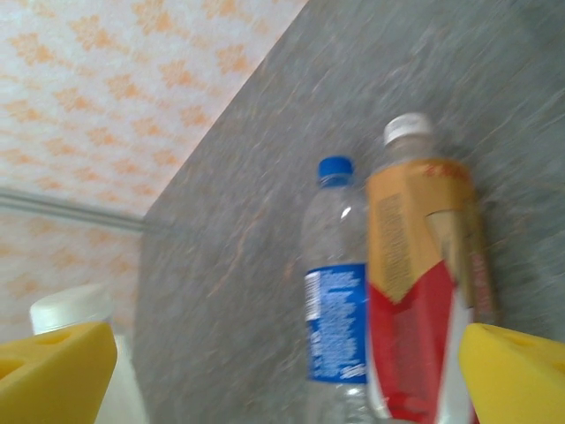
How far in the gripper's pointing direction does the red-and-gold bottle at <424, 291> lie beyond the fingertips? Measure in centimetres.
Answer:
6.8 cm
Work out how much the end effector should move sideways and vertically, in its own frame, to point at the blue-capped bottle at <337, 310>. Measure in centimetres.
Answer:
right 3.4 cm, down 9.1 cm
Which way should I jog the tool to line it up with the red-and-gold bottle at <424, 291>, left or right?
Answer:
right
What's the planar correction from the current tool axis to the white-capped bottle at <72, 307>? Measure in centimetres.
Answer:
left 12.1 cm, down 6.2 cm
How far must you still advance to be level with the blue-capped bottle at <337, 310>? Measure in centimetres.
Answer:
11.1 cm
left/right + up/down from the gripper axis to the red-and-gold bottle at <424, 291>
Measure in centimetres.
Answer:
right 6.9 cm, down 4.0 cm
